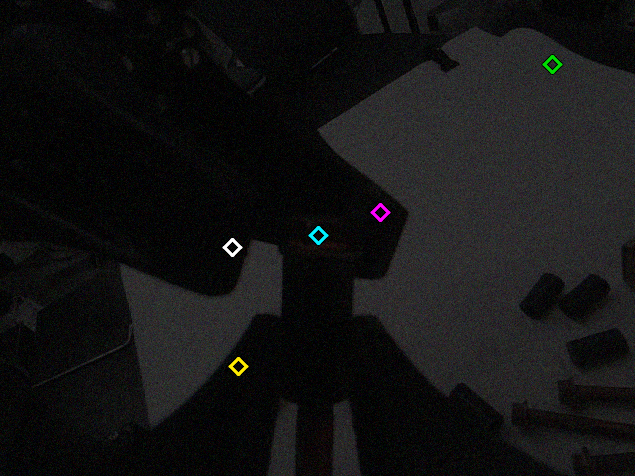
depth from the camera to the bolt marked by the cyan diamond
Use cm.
Looking through the camera, the bolt marked by the cyan diamond is about 11.0 cm away.
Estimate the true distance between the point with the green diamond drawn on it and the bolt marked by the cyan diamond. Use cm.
The distance of the point with the green diamond drawn on it from the bolt marked by the cyan diamond is about 55.9 cm.
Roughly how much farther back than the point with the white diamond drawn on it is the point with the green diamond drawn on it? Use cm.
Compared with the point with the white diamond drawn on it, the point with the green diamond drawn on it is farther from the lens by 47.8 cm.
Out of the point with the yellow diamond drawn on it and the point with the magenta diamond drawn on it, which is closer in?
Weighing the point with the yellow diamond drawn on it against the point with the magenta diamond drawn on it for camera distance, the nearer is the point with the yellow diamond drawn on it.
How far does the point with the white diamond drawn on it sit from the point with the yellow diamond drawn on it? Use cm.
From the point with the yellow diamond drawn on it to the point with the white diamond drawn on it it is 2.2 cm.
